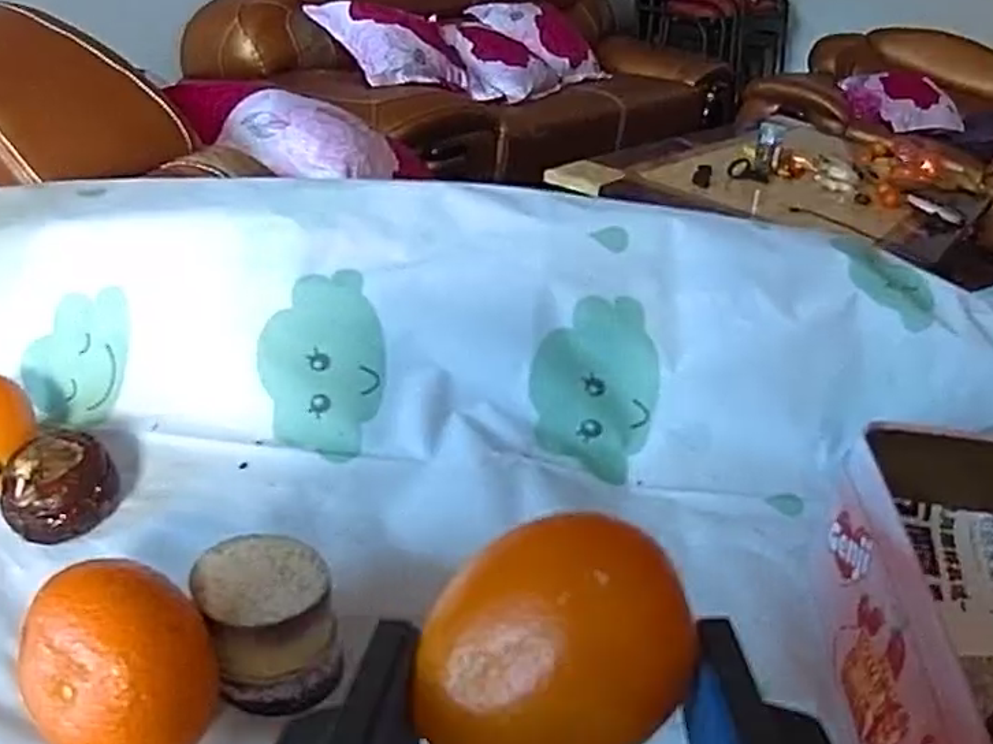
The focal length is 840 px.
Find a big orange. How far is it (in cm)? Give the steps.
Location: (554, 647)
Opposite edges: (412, 693), (688, 604)
Apparent span = √((688 - 412)² + (693 - 604)²) = 290 px
Physical span ≈ 3.7 cm
Distance from the camera = focal length × physical span / apparent span = 840 × 3.7 / 290 = 10.7 cm
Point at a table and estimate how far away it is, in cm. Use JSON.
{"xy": [441, 374], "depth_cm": 27.5}
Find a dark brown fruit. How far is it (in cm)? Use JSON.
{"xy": [59, 486], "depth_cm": 20.9}
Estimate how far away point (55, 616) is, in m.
0.145
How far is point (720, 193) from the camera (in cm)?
166.1
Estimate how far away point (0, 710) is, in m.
0.160
